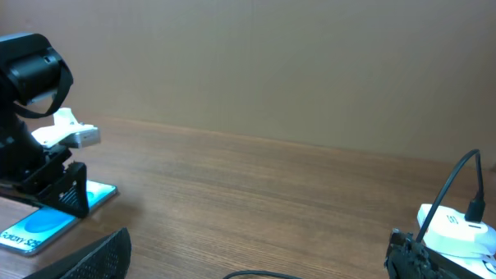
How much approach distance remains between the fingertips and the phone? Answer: 20.3 cm.
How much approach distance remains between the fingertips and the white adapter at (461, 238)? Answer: 14.9 cm.
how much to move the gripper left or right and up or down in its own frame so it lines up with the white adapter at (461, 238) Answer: Right by 21.9 cm, then down by 13.8 cm.
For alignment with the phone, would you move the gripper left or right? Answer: Left.
